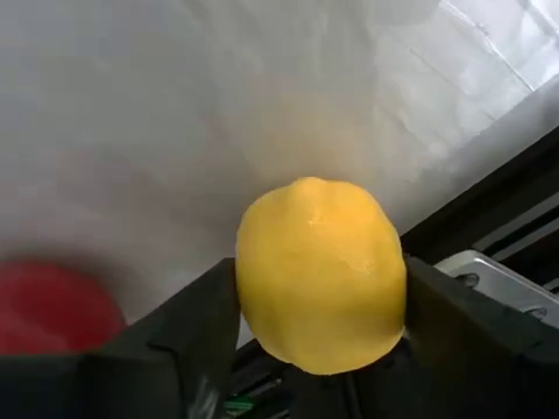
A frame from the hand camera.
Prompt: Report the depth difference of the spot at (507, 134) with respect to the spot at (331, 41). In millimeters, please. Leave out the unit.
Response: 26

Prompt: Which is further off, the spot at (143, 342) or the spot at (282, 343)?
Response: spot at (282, 343)

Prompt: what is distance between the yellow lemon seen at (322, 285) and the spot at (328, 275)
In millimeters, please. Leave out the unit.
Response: 3

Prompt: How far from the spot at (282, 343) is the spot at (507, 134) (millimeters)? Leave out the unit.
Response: 90

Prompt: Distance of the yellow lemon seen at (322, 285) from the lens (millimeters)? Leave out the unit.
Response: 87

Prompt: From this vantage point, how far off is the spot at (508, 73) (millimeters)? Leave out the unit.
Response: 98

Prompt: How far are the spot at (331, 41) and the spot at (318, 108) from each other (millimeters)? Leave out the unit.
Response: 18

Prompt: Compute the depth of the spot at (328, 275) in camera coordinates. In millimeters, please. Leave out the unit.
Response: 87

